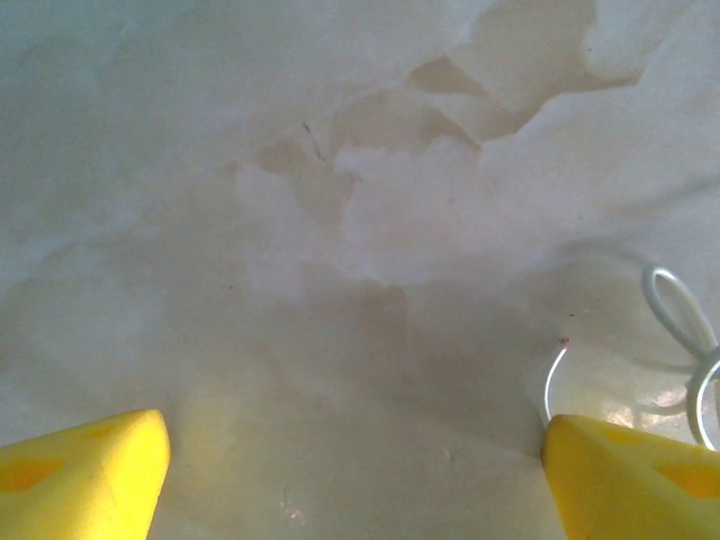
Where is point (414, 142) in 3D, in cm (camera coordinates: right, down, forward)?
(1.3, -2.7, 9.2)

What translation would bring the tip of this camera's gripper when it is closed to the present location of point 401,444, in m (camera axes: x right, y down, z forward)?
(0.010, 0.003, 0.001)

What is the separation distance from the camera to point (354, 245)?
0.306ft

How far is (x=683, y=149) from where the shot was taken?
9.0 cm

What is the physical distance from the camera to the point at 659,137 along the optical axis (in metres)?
0.090

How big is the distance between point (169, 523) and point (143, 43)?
105mm

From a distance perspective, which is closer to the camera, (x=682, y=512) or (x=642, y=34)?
(x=682, y=512)

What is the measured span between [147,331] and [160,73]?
5.5 cm

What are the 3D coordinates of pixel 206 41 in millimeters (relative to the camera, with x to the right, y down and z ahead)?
(-31, -49, 92)

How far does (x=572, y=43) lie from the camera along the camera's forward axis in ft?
0.295

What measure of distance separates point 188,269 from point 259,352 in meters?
0.023

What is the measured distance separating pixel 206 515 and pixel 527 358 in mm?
78

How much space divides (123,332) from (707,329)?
0.124m

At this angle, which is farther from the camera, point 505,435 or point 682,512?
point 505,435

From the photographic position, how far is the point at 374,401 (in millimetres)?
95

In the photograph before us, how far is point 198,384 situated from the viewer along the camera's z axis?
0.096 meters

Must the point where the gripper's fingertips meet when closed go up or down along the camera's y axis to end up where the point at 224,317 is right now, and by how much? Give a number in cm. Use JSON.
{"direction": "up", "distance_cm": 2.5}

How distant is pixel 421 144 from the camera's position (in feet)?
0.302

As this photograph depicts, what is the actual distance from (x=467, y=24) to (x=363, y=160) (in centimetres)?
3.5

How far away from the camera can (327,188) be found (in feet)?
0.305

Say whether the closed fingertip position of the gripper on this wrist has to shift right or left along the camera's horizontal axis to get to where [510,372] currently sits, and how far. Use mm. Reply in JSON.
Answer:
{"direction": "right", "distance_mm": 33}

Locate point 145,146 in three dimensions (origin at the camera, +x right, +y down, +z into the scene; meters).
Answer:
(-0.044, -0.027, 0.094)

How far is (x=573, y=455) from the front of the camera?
8.4 centimetres

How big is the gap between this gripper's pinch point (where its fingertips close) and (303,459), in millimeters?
13
